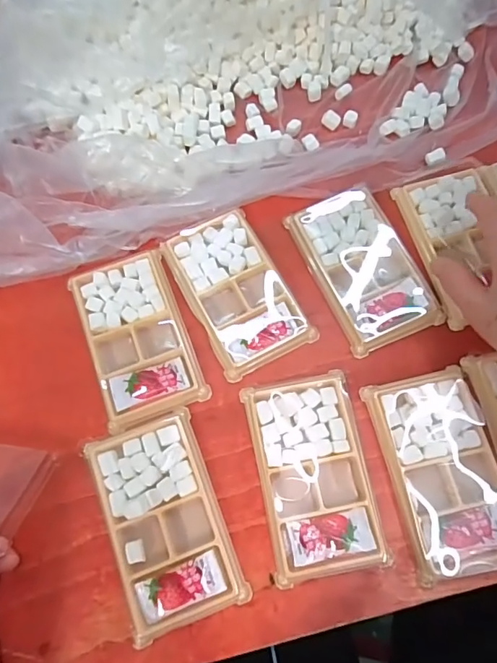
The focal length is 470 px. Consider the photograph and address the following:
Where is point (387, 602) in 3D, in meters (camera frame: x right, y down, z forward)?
(0.095, 0.185, 0.319)

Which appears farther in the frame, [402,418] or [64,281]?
[64,281]

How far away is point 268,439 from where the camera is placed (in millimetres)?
344

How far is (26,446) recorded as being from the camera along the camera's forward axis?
361 millimetres

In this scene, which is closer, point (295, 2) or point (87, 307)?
point (87, 307)

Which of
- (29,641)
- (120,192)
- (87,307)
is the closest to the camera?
(29,641)

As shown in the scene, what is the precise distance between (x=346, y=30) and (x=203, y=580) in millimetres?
492

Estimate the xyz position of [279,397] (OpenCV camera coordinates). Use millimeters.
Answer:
(23, 50, 354)

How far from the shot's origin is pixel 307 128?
44.1 centimetres

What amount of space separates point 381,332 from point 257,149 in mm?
198

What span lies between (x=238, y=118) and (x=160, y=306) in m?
0.205

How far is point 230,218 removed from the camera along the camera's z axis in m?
0.402

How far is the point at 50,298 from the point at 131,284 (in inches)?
2.69

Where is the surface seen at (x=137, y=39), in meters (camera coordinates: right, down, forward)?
(-0.102, -0.270, 0.432)

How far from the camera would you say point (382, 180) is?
42.3cm

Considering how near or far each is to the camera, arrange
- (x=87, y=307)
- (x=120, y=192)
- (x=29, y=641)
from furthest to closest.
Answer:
(x=120, y=192) > (x=87, y=307) > (x=29, y=641)

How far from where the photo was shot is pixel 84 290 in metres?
0.385

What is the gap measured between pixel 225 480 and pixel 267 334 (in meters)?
0.116

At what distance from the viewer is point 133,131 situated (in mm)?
421

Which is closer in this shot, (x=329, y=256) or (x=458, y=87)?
(x=329, y=256)

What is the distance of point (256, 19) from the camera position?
1.502 ft

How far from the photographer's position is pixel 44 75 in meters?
0.417

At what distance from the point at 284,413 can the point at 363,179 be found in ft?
0.741
